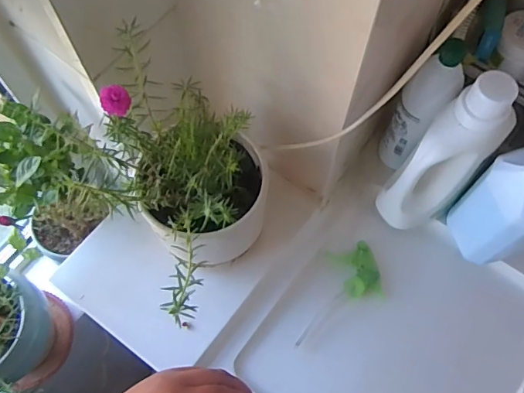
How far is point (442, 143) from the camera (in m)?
0.56
